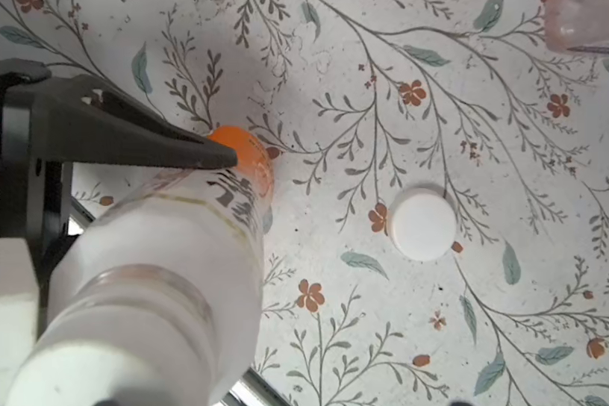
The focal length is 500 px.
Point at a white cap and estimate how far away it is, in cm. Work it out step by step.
Location: (422, 216)
Opposite edges: (394, 202), (449, 248)
Size in pixels = √((449 - 394)² + (248 - 202)²) = 72 px
Real size ≈ 4.2 cm
Depth = focal length × real size / size in pixels = 500 × 4.2 / 72 = 29.2 cm
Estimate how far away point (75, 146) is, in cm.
18.5
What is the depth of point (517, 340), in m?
0.313
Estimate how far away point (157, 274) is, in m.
0.131
